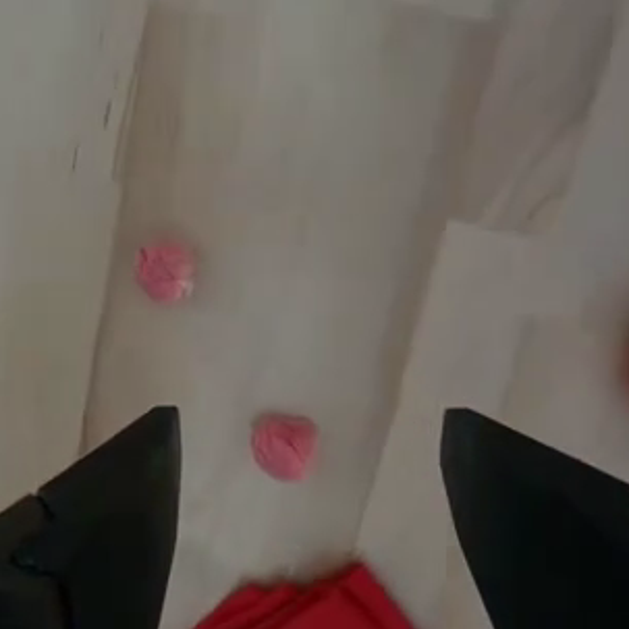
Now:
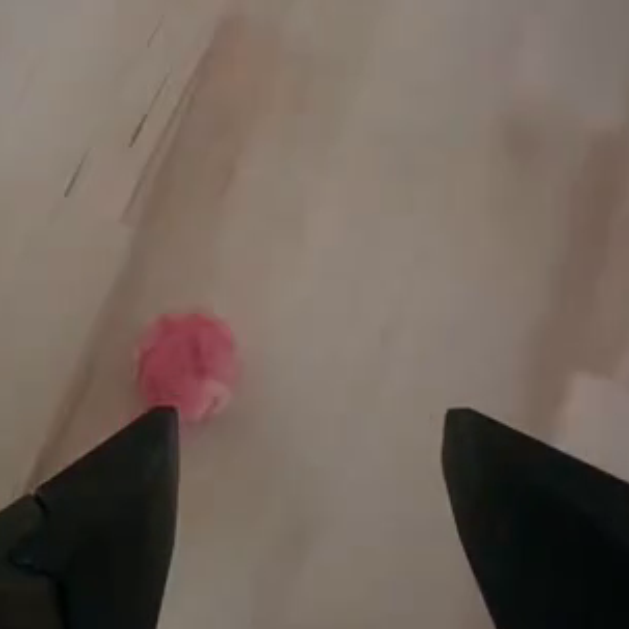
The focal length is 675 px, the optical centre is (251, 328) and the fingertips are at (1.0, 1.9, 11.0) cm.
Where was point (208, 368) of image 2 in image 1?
[176, 276]
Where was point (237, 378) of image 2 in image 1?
[197, 276]
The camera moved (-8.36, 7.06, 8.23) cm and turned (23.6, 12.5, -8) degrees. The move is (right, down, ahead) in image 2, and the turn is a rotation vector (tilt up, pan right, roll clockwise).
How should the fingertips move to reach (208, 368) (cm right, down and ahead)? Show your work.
Match in image 1: (176, 276)
Lens distortion: small
With the camera's turn undone = (176, 276) rotated by (-23.6, -12.5, 8) degrees = (-1, 545)
Parallax in x = -1 - 208 = -209 px
Pixels from centre = -1 - 251 = -252 px
Depth = (focal length · move right - pixels from centre · move ahead) / parallax = (675 · (-8.36) - (-252) · 8.23) / (-209) = (-5643 - (-2073.96)) / (-209) = -3569.04 / (-209) = 17.1 cm
Right of the camera = (x - centre x) · depth / focal length = (208 - 251) · 17.1 / 675 = -1.1 cm
Down from the camera = (y - centre y) · depth / focal length = (368 - 328) · 17.1 / 675 = 1.0 cm
From the fingertips = (right, down, depth) - fingertips = (-1.1, 1.0, 17.1) - (1.0, 1.9, 11.0) = (-2.1, -0.9, 6.1) cm
Is that point where the fingertips would close? no
